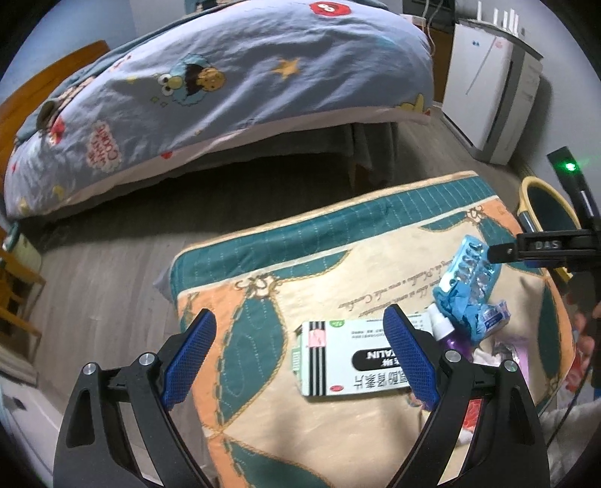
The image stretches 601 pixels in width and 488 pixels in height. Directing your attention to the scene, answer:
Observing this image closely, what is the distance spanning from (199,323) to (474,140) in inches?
41.90

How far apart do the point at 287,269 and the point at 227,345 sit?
0.345 ft

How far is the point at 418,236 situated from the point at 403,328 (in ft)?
0.675

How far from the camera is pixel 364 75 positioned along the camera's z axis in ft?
0.958

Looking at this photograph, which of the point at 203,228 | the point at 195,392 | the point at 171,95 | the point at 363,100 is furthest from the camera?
the point at 203,228

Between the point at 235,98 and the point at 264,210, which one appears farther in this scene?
the point at 264,210

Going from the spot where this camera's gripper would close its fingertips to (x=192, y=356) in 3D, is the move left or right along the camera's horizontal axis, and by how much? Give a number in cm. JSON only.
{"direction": "left", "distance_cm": 4.6}

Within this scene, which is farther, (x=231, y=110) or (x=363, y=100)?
(x=231, y=110)

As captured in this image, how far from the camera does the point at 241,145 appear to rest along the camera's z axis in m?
0.471

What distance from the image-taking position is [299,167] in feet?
2.274

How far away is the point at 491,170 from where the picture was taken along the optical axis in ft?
2.199

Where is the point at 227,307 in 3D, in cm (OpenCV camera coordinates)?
(-7.9, 6.3, 23.5)

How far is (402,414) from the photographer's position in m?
0.160

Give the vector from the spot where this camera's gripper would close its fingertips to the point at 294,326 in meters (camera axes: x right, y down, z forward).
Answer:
(-0.006, 0.043, 0.090)

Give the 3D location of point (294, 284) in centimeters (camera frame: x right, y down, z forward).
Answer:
(-0.7, 3.9, 24.5)

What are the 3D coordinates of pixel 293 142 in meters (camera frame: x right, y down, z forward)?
(-0.015, -0.231, 0.466)

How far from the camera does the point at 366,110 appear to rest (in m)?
0.335

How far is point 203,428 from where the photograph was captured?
0.528ft

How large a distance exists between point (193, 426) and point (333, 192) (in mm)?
671

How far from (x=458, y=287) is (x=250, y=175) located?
0.658m

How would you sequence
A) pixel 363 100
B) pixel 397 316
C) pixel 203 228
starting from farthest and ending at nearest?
pixel 203 228 → pixel 363 100 → pixel 397 316

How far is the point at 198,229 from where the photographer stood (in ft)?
1.955

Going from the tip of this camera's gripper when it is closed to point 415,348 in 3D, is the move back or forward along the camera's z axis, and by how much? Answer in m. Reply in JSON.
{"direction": "back", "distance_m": 0.052}

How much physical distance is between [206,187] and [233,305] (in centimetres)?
56.9

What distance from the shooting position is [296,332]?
0.702ft

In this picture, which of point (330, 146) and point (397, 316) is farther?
point (330, 146)

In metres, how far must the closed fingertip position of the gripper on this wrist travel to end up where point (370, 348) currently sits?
0.098
